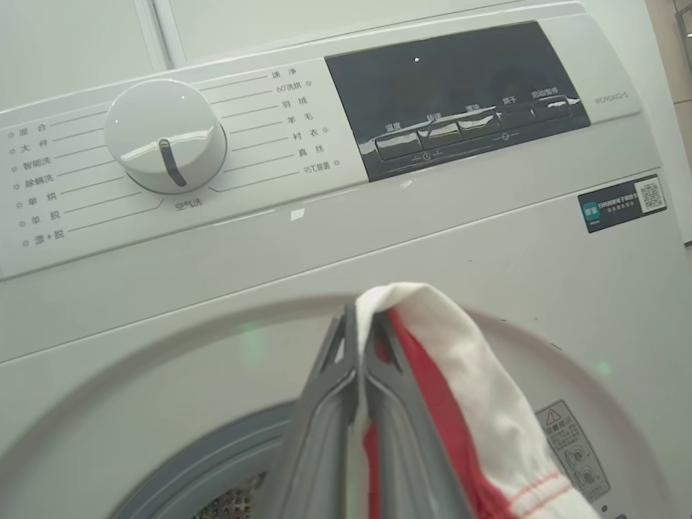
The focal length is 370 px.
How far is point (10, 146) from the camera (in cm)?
18.1
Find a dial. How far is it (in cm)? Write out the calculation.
Position in the image: (165, 137)
Opposite edges: (129, 87), (201, 187)
Span in pixels = √((201 − 129)² + (187 − 87)²) = 123 px
Real span ≈ 5.7 cm
Depth = focal length × real span ÷ span in pixels = 370 × 5.7 ÷ 123 = 17.1 cm
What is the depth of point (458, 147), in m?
0.197
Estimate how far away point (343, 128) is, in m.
0.193
